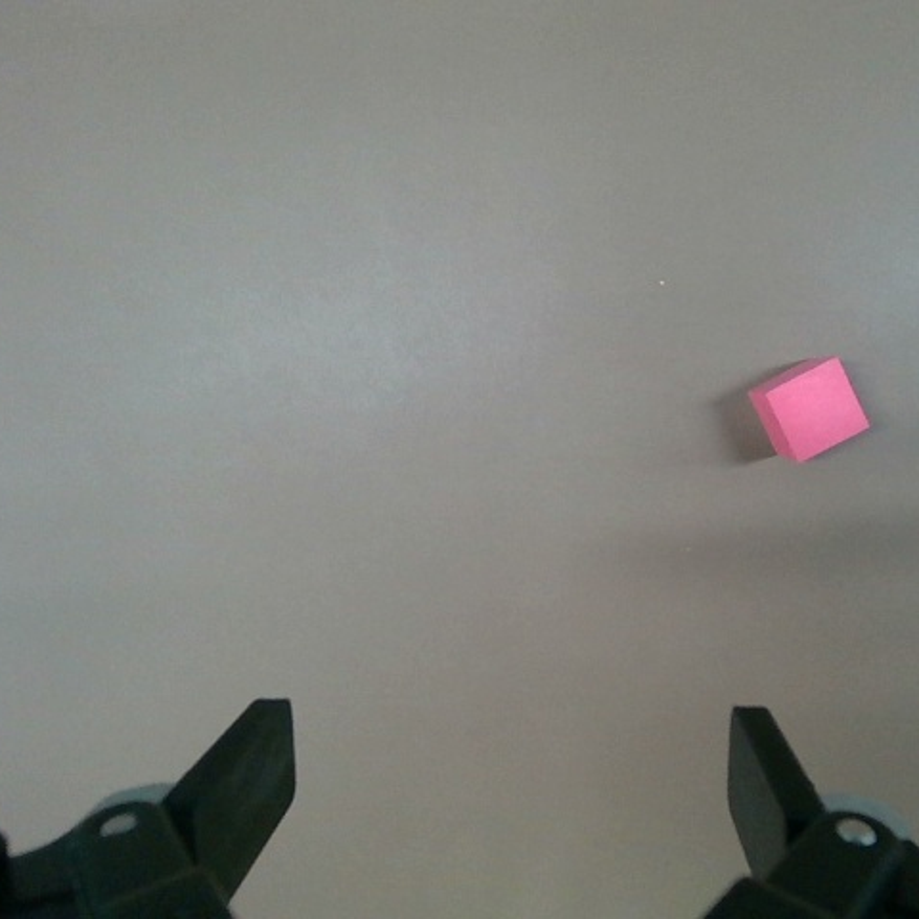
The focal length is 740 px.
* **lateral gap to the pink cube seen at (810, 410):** Right by 19.6 cm.
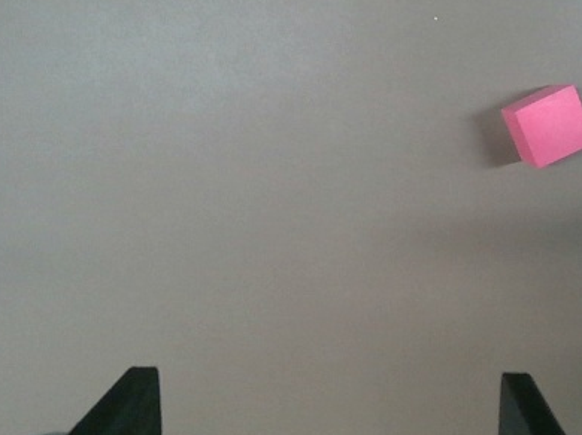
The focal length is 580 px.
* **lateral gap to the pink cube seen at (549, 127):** Right by 17.9 cm.
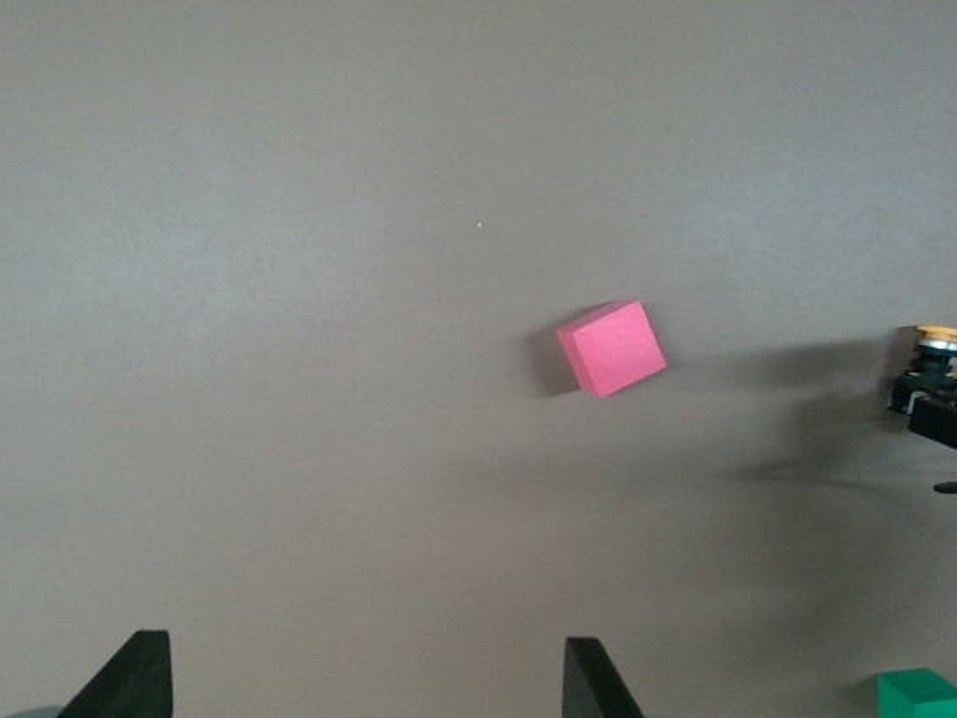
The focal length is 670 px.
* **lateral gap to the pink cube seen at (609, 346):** Right by 16.9 cm.
